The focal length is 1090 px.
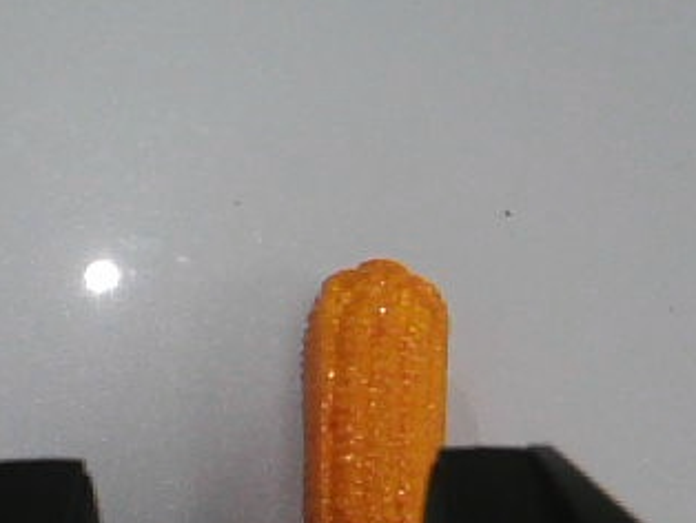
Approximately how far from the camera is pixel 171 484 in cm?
35.0

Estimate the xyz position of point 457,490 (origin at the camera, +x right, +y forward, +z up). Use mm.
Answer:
(11, 111, -23)

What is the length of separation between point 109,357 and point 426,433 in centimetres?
11.8

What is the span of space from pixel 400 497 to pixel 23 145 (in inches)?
8.28

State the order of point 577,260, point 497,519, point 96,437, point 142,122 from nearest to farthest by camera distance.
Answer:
1. point 497,519
2. point 96,437
3. point 577,260
4. point 142,122

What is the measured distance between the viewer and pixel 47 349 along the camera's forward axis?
373mm

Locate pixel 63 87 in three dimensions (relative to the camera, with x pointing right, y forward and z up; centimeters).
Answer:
(-11.5, 43.3, 7.1)

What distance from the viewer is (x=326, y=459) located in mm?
313

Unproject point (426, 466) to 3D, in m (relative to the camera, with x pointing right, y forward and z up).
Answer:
(0.022, 0.316, -0.058)

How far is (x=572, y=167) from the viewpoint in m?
0.42

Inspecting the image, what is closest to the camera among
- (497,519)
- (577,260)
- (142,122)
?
(497,519)

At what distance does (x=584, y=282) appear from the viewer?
393 mm

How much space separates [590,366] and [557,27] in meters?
0.15

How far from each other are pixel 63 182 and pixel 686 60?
248 mm

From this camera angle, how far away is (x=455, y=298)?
0.39m

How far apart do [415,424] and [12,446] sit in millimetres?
135

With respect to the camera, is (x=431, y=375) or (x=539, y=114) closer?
(x=431, y=375)

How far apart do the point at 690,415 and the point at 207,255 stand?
170mm

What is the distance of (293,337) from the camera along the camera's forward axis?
378mm

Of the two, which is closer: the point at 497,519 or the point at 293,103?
the point at 497,519

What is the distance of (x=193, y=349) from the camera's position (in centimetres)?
37.5

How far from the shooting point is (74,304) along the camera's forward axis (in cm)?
38.2

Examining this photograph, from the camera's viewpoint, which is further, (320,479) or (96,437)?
(96,437)
